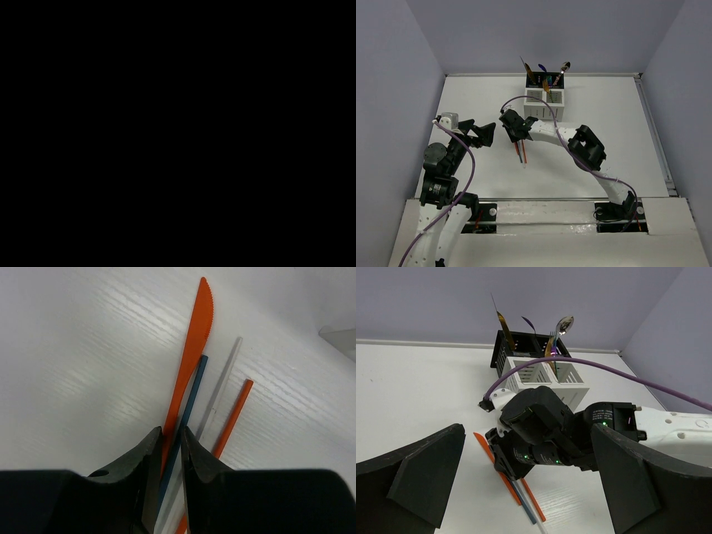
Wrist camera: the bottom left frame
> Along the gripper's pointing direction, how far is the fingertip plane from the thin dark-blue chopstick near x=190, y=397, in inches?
About 0.7 inches.
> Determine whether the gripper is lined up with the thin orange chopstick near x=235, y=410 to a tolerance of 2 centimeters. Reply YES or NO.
NO
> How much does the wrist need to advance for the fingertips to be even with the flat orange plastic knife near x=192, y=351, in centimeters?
3.8 centimeters.
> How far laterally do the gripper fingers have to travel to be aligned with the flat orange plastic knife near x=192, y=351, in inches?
Close to 0.6 inches right.
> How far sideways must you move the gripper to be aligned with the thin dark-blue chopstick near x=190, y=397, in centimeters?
Approximately 1.3 centimeters right.
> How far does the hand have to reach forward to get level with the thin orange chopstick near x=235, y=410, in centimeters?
That'd be 1.2 centimeters.
